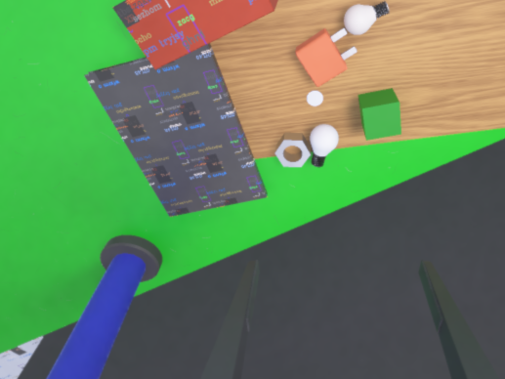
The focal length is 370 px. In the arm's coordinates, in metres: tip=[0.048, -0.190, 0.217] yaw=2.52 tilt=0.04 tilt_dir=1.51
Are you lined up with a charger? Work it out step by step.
Charger: pixel (323, 56)
Going straight down, the gripper lands at: (318, 57)
Gap right in the image: about 0.006 m
Gap up in the image: about 0.002 m
Image right, in the arm's axes = (cos(yaw), sin(yaw)) = (cos(2.52), sin(2.52)) = (-0.813, 0.582)
Image up, in the arm's axes = (-sin(yaw), cos(yaw)) = (-0.582, -0.813)
Move = gap right * image right + gap up * image up = 0.006 * (-0.813, 0.582) + 0.002 * (-0.582, -0.813) = (-0.006, 0.002) m
New position = tip + move = (0.048, -0.190) + (-0.006, 0.002) = (0.042, -0.188) m
Length of the move = sqrt((-0.006)^2 + 0.002^2) = 0.006 m
Lined up (within 0.02 m)? 0.006 < 0.02, so yes
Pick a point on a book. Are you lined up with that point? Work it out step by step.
Book: pixel (182, 131)
Going straight down, the gripper lands at: (318, 57)
Gap right in the image: about -0.166 m
Gap up in the image: about -0.091 m
Image right, in the arm's axes = (cos(yaw), sin(yaw)) = (cos(2.52), sin(2.52)) = (-0.813, 0.582)
Image up, in the arm's axes = (-sin(yaw), cos(yaw)) = (-0.582, -0.813)
Move = gap right * image right + gap up * image up = -0.166 * (-0.813, 0.582) + (-0.091) * (-0.582, -0.813) = (0.188, -0.023) m
New position = tip + move = (0.048, -0.190) + (0.188, -0.023) = (0.236, -0.213) m
Length of the move = sqrt(0.188^2 + (-0.023)^2) = 0.189 m
Lined up (within 0.02 m)? 0.189 >= 0.02, so no
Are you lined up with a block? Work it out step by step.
Block: pixel (380, 113)
Going straight down, the gripper lands at: (318, 57)
Gap right in the image: about 0.069 m
Gap up in the image: about -0.057 m
Image right, in the arm's axes = (cos(yaw), sin(yaw)) = (cos(2.52), sin(2.52)) = (-0.813, 0.582)
Image up, in the arm's axes = (-sin(yaw), cos(yaw)) = (-0.582, -0.813)
Move = gap right * image right + gap up * image up = 0.069 * (-0.813, 0.582) + (-0.057) * (-0.582, -0.813) = (-0.023, 0.086) m
New position = tip + move = (0.048, -0.190) + (-0.023, 0.086) = (0.025, -0.104) m
Length of the move = sqrt((-0.023)^2 + 0.086^2) = 0.089 m
Lined up (within 0.02 m)? 0.089 >= 0.02, so no
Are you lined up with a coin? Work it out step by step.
Coin: pixel (315, 98)
Going straight down, the gripper lands at: (318, 57)
Gap right in the image: about -0.002 m
Gap up in the image: about -0.053 m
Image right, in the arm's axes = (cos(yaw), sin(yaw)) = (cos(2.52), sin(2.52)) = (-0.813, 0.582)
Image up, in the arm's axes = (-sin(yaw), cos(yaw)) = (-0.582, -0.813)
Move = gap right * image right + gap up * image up = -0.002 * (-0.813, 0.582) + (-0.053) * (-0.582, -0.813) = (0.032, 0.042) m
New position = tip + move = (0.048, -0.190) + (0.032, 0.042) = (0.080, -0.148) m
Length of the move = sqrt(0.032^2 + 0.042^2) = 0.053 m
Lined up (within 0.02 m)? 0.053 >= 0.02, so no
